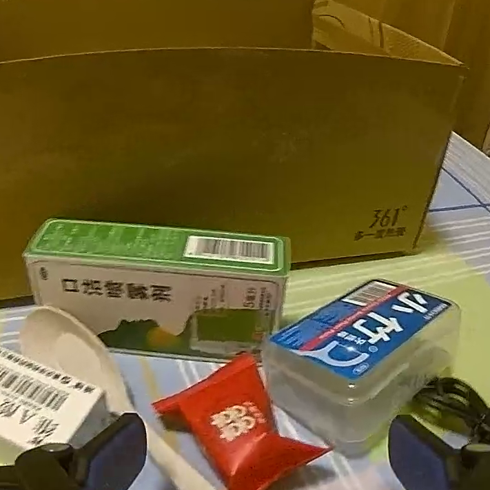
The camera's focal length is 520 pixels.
On a centred gripper, which side is a bumper pad against the open cardboard box at pixel column 143, row 136 least needed, right or left?
Answer:
right
Is the open cardboard box at pixel column 143, row 136 most distant from the left or right edge of the photo?
Answer:
right
